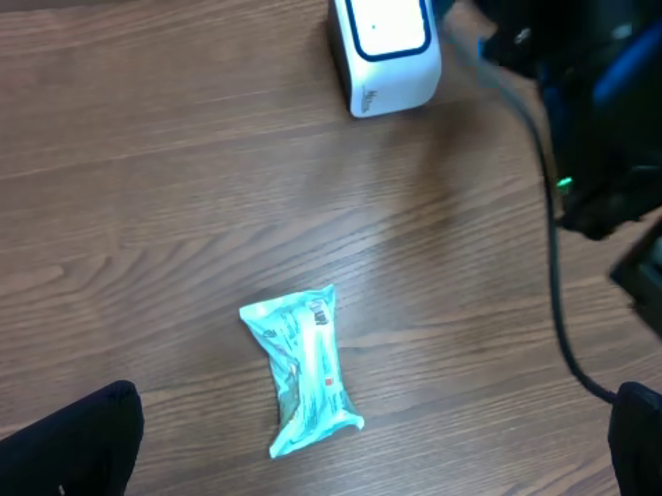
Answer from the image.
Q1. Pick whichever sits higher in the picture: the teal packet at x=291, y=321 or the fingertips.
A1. the teal packet at x=291, y=321

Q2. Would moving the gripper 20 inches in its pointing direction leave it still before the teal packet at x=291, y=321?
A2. no

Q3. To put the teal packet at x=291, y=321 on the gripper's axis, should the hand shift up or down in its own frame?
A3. down

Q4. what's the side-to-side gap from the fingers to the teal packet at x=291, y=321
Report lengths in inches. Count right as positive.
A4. -2.6

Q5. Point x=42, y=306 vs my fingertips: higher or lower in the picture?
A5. higher

